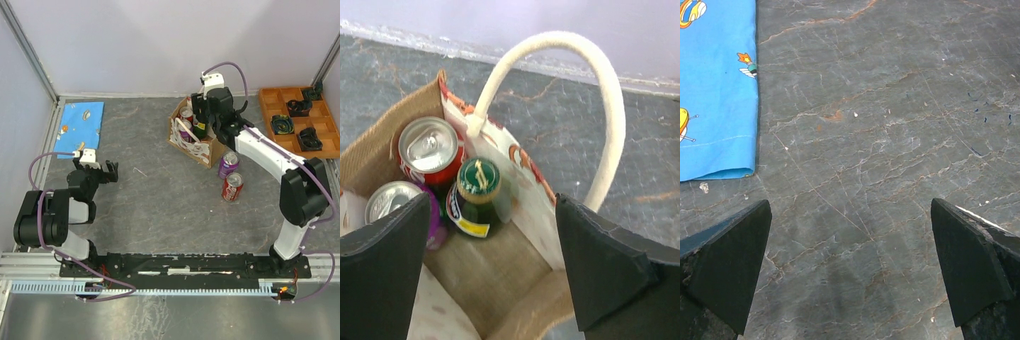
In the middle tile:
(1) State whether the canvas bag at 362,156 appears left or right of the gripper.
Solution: Left, that's it.
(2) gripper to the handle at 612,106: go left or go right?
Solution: Right for the handle at 612,106.
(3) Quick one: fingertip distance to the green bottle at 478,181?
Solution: Around 2.3 cm, I'd say.
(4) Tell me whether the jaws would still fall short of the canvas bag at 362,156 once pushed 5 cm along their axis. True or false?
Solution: true
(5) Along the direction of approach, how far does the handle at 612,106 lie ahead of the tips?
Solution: Approx. 2.8 cm.
